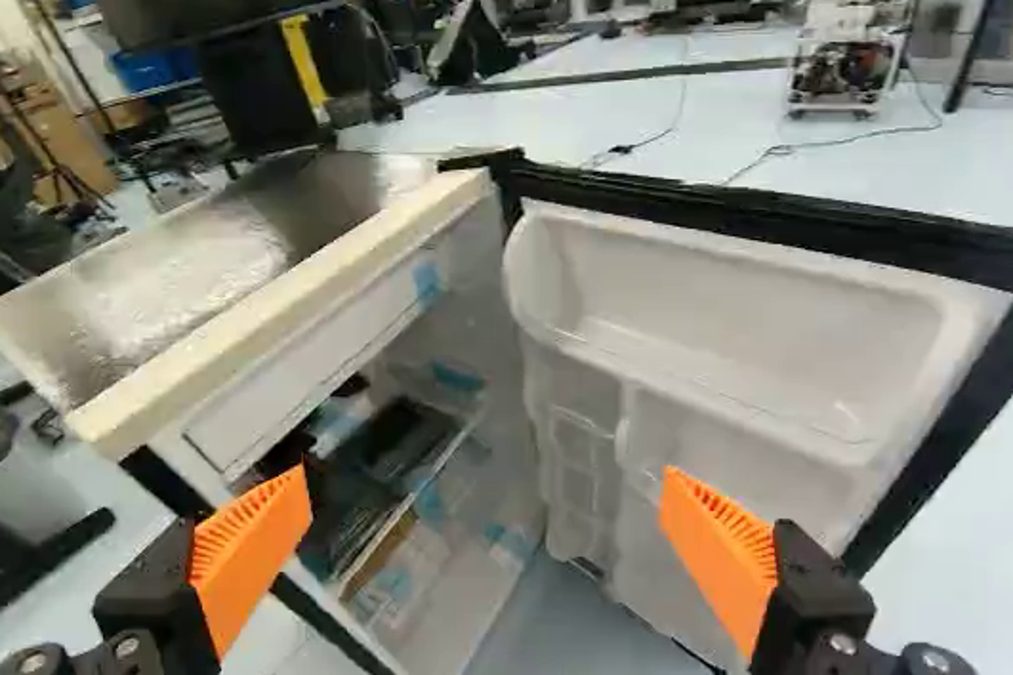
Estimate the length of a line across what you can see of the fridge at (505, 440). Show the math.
Actual span ≈ 76.6 cm
Endpoints: (22, 369), (926, 502)
Span in pixels = √((926 - 22)² + (502 - 369)²) = 914 px
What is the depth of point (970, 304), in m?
0.285
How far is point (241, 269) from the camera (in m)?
0.408
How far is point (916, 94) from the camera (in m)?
2.568
